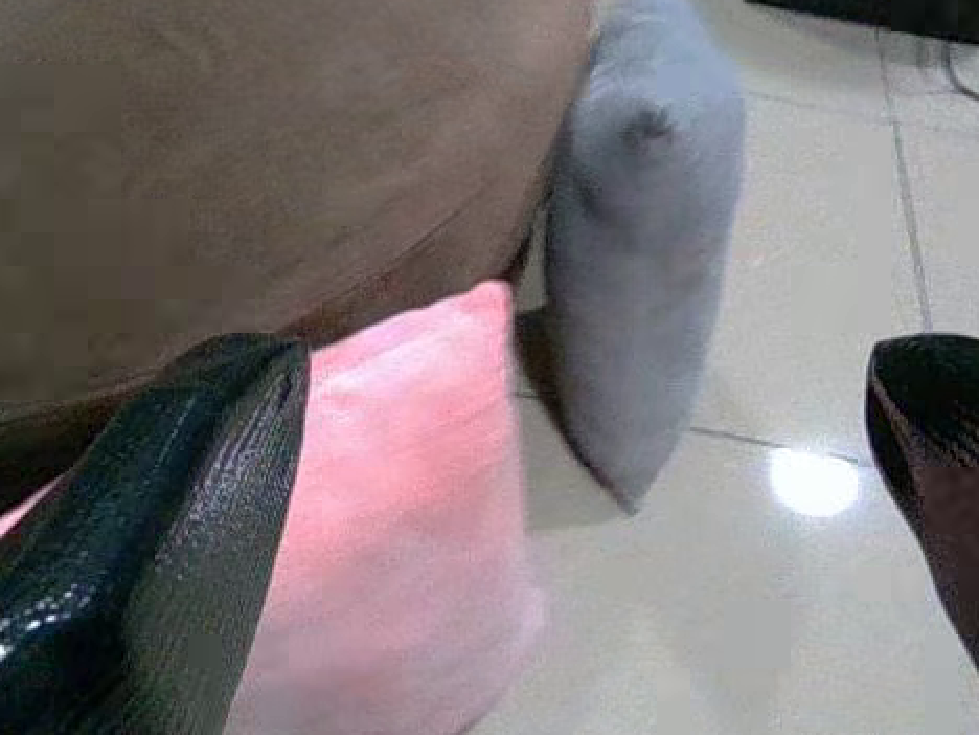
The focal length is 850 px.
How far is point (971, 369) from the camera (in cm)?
8.4
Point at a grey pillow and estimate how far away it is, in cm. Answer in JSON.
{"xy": [639, 227], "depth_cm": 59.0}
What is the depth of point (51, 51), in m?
0.50
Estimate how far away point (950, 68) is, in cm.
122.8
